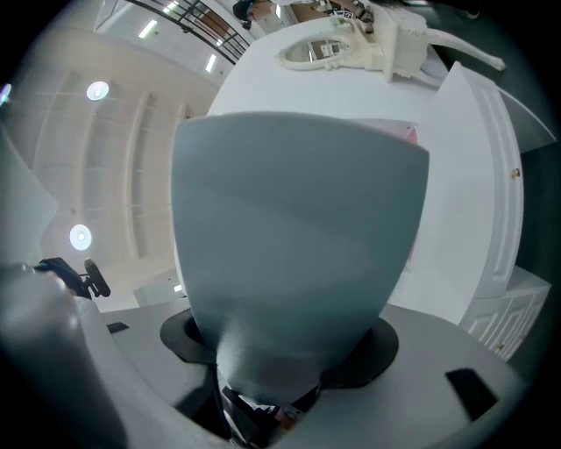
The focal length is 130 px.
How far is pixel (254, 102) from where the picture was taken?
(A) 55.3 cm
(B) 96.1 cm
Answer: B
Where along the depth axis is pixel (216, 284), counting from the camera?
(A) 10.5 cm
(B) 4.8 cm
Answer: B
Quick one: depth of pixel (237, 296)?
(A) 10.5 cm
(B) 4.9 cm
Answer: B
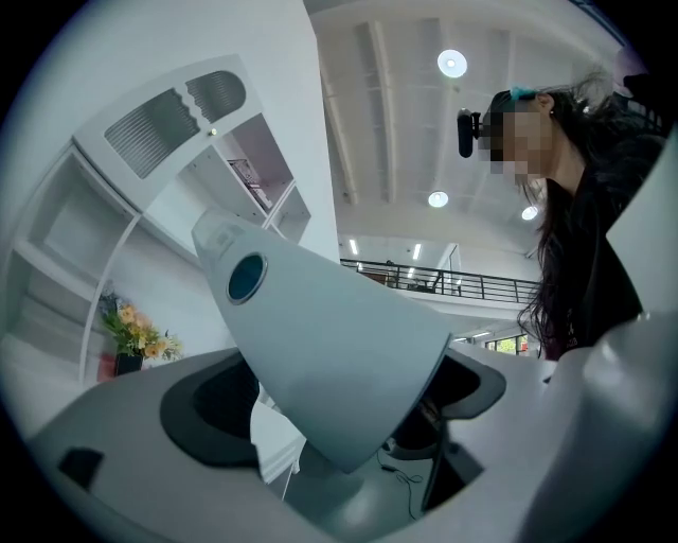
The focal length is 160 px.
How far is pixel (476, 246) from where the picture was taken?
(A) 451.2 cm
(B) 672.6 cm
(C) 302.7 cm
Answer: A
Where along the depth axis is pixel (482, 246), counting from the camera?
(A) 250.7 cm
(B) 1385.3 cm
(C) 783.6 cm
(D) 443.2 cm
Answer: D
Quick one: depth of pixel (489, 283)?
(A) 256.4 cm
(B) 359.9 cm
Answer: B
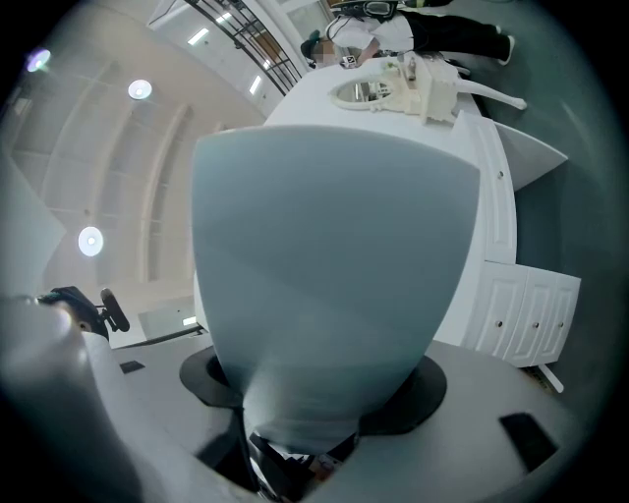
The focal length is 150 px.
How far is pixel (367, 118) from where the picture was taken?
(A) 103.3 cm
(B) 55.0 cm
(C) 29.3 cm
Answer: A
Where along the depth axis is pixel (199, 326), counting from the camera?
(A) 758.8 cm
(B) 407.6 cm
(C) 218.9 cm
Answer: C
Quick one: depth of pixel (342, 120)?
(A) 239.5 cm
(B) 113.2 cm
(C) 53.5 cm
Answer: B
